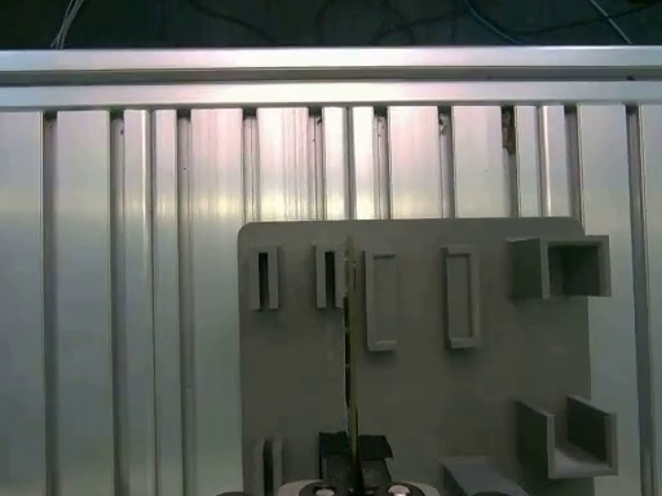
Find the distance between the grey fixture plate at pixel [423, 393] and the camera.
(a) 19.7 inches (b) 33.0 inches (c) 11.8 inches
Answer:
c
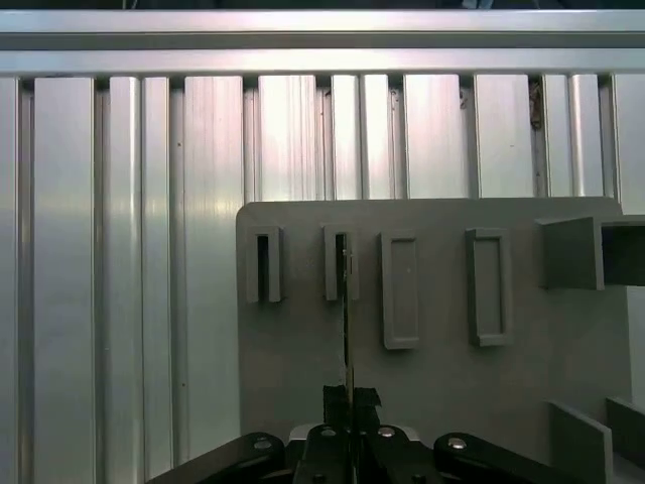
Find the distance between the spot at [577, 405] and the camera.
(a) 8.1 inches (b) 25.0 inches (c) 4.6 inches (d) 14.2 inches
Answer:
a
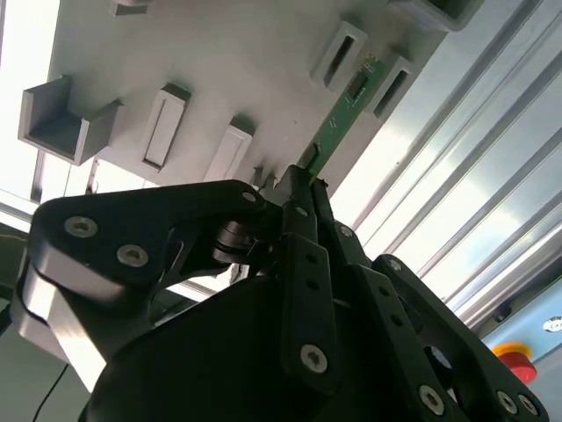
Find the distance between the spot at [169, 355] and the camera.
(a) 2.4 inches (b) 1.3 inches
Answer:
a
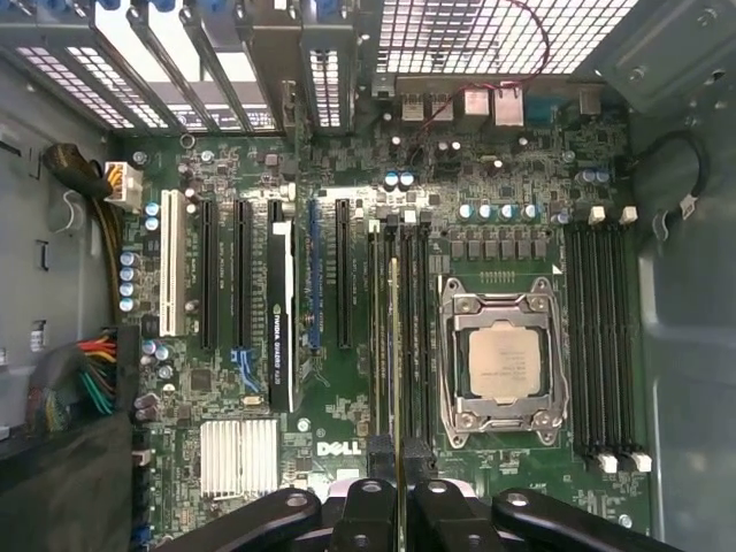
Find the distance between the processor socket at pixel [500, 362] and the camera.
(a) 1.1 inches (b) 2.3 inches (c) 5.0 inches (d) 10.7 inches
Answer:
d
